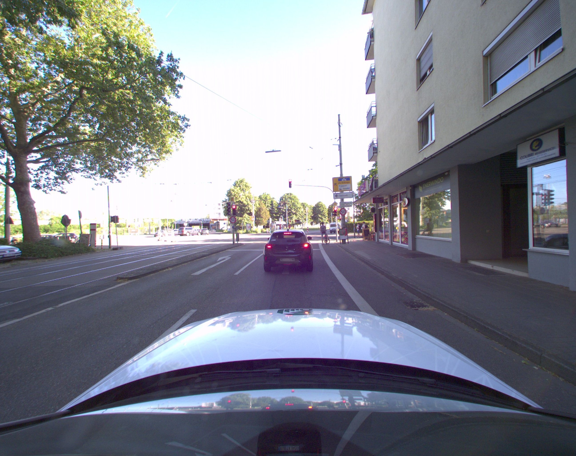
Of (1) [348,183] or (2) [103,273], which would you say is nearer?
(2) [103,273]

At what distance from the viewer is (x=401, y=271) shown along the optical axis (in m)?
6.46

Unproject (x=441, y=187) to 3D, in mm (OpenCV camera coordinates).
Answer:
(5692, -1466, 8233)

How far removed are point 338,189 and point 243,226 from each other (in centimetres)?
4571

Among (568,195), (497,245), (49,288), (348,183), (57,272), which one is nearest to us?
(568,195)

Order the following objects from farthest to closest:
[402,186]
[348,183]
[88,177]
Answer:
1. [88,177]
2. [348,183]
3. [402,186]

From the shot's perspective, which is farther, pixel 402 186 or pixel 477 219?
pixel 402 186

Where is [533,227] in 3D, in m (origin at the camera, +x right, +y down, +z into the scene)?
(5.49, 0.02, 4.92)

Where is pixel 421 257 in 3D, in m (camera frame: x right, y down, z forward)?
(4.97, 1.18, 8.26)

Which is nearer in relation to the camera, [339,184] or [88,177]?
[339,184]

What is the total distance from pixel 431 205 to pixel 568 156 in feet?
20.9

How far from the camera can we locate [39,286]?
5.90 metres

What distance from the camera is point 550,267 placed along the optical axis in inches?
176

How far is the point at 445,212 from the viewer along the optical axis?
906 cm

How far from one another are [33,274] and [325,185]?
53.6ft

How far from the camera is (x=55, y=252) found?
13.7m

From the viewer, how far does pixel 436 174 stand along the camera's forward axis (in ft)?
27.8

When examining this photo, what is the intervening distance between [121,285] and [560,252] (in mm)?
10041

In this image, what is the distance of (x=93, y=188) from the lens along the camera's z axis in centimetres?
2024

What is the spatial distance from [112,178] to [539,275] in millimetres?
29200

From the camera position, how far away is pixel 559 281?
14.2 ft

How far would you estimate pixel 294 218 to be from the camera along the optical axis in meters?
77.8

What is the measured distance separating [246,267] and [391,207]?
10.1 m
